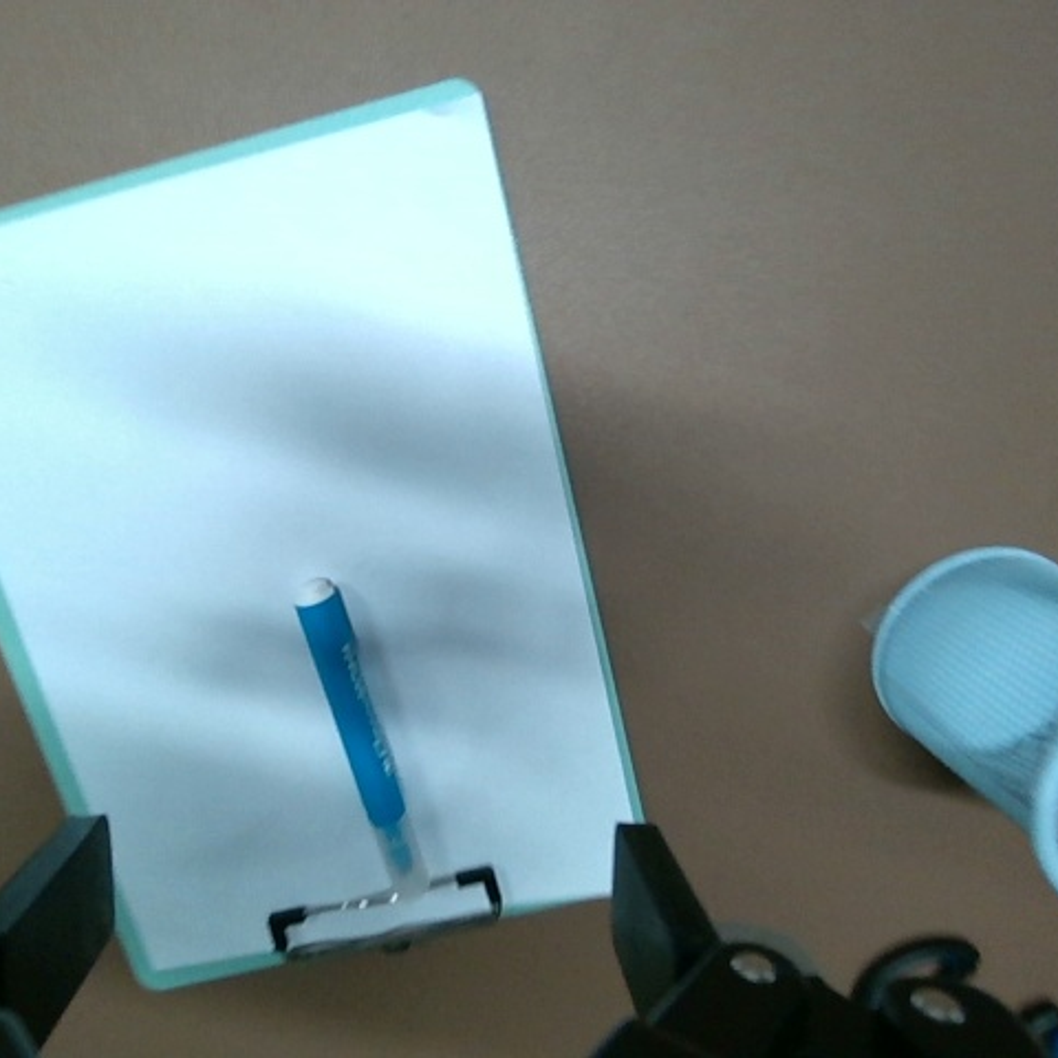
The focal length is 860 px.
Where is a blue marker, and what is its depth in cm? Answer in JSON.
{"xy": [360, 739], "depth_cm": 31.5}
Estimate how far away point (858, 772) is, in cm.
33.5
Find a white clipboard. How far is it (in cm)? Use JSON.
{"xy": [223, 441], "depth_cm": 30.3}
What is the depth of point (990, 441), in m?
0.303
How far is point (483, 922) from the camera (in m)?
0.347
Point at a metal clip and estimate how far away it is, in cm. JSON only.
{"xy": [389, 909], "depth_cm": 34.6}
